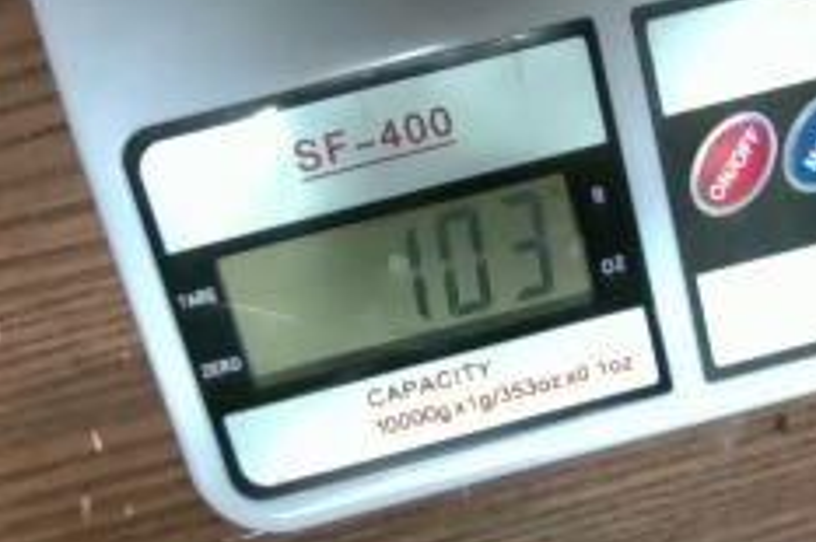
For the display at x=422, y=277, the width is 1.9cm.
The longest visible dimension of the display at x=422, y=277 is 5.1cm.
In this image, the depth of the display at x=422, y=277 is roughly 16.6cm.
